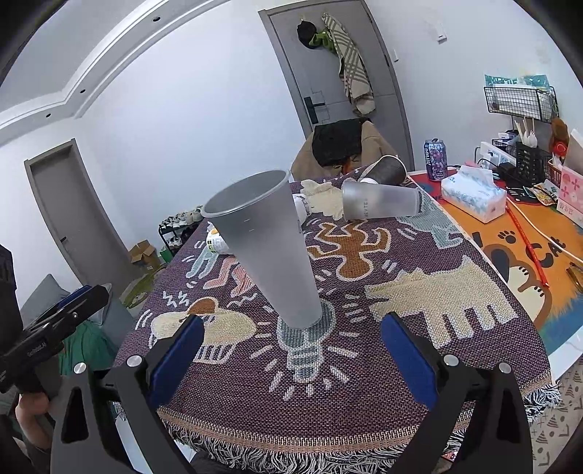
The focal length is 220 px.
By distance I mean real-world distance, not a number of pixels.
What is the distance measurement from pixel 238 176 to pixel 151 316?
5.703 feet

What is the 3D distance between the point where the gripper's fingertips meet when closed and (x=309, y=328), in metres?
0.160

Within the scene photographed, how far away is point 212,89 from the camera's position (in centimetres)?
146.5

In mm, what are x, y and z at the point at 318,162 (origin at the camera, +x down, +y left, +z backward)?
(-463, -143, -1125)

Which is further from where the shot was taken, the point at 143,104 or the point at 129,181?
the point at 129,181

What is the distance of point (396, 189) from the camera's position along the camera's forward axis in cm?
39.5

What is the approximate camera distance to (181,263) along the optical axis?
20.54 inches

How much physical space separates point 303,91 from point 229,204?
1.737 metres

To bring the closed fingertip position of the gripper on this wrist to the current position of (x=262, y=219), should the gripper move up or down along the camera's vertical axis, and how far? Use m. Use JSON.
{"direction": "up", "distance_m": 0.060}

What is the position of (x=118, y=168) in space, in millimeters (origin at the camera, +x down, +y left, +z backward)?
(-916, 1953, -1857)

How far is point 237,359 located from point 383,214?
0.365 m

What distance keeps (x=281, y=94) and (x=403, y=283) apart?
1783 mm

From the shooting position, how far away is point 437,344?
190mm

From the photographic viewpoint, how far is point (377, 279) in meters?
0.303

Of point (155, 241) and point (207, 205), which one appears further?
point (155, 241)

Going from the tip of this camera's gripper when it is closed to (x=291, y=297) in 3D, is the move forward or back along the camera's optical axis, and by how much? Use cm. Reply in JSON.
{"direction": "forward", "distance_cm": 10.8}

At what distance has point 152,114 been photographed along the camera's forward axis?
155.9 centimetres

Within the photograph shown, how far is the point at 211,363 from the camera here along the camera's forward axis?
26.4 centimetres

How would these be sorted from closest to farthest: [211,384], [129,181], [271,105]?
[211,384], [271,105], [129,181]

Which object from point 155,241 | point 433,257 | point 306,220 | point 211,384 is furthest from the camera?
point 155,241

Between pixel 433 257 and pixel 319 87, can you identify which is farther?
pixel 319 87

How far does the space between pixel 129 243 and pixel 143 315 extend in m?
2.756

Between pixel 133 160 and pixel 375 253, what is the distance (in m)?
2.526

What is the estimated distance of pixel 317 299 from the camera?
0.269m

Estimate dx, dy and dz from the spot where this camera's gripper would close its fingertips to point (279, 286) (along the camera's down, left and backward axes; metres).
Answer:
(0.001, 0.013, -0.095)

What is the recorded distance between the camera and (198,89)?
1.458 meters

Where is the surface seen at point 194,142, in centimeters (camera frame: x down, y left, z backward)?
(-97.5, 88.0, -173.9)
